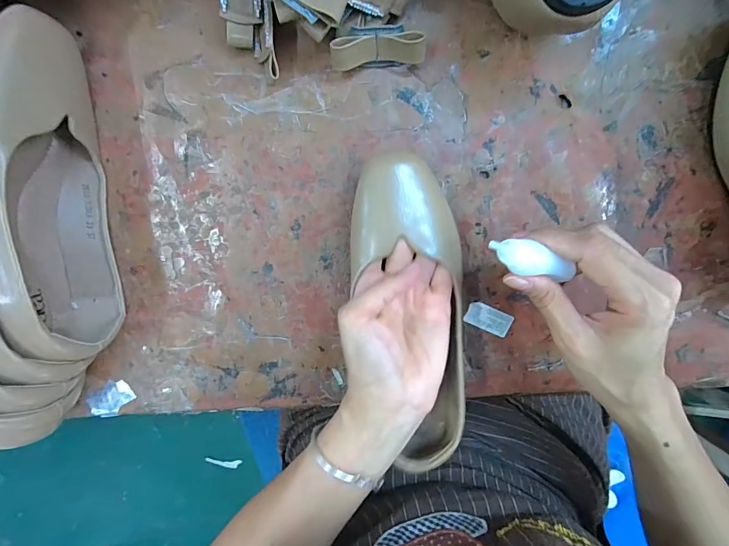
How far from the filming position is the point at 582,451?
0.373 m

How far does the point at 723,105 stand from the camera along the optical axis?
0.271 m

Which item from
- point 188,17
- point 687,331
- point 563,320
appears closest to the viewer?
point 563,320

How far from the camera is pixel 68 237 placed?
0.284 metres

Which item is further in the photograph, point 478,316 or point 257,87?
point 478,316

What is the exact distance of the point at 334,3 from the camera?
9.34 inches

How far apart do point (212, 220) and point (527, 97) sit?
26.6cm

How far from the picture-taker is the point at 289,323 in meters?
0.314

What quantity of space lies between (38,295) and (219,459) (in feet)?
3.369

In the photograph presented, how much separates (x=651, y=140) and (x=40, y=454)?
62.64 inches

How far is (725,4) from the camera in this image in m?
0.271

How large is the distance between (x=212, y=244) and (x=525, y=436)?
0.343m

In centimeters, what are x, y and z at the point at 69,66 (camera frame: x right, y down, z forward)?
(-20.0, -14.0, 25.0)

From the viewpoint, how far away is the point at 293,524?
0.794ft

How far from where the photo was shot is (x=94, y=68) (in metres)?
0.277

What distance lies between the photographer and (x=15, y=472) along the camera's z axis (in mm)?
1108

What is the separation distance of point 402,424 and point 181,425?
42.74 inches

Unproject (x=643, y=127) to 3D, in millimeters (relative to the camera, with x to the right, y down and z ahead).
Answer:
(217, -113, 286)

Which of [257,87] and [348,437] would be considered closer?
[348,437]

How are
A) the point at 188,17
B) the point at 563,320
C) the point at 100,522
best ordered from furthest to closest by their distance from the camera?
1. the point at 100,522
2. the point at 188,17
3. the point at 563,320

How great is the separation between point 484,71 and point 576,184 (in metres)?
0.115

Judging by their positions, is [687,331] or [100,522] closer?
[687,331]

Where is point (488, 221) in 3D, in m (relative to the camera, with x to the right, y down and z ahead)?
(0.101, -0.042, 0.298)
